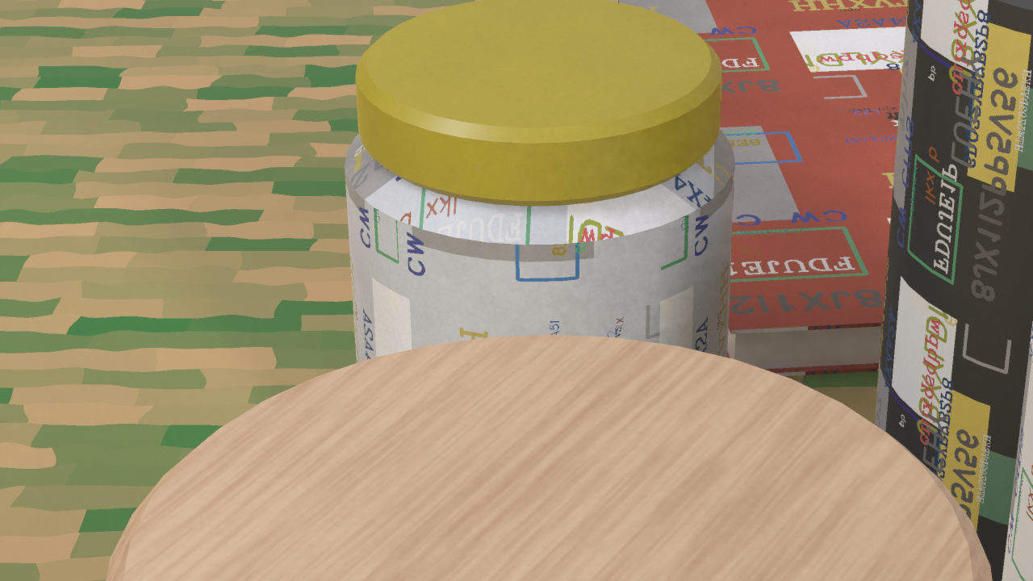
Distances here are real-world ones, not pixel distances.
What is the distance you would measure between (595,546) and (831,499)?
0.88 inches

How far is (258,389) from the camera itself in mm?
476

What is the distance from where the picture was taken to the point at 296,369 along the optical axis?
48.4cm

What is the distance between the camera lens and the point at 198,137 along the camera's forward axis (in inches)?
23.59

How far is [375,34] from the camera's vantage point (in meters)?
0.667

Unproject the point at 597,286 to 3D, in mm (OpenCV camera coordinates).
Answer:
(14, -1, 368)

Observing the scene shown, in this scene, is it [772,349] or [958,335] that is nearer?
[958,335]

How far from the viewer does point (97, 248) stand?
1.769 ft

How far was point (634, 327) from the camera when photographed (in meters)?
0.375

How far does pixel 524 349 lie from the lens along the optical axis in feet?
0.691

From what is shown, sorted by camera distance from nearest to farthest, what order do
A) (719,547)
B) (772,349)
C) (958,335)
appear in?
(719,547) < (958,335) < (772,349)

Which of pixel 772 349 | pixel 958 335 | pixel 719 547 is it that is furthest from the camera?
pixel 772 349

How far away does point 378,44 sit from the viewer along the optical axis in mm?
392

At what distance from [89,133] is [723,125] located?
0.183 meters

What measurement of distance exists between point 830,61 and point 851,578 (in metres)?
0.446

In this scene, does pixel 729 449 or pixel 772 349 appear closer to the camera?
pixel 729 449

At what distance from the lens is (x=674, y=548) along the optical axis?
0.592 ft

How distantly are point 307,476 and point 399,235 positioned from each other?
0.604 ft

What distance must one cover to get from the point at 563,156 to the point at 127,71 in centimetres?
31.6

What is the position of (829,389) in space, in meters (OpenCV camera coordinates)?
(0.071, 0.022, 0.472)

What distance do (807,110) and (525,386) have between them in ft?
1.266

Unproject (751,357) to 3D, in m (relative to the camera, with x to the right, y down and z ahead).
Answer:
(0.054, 0.015, 0.477)

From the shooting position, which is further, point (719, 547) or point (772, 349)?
point (772, 349)
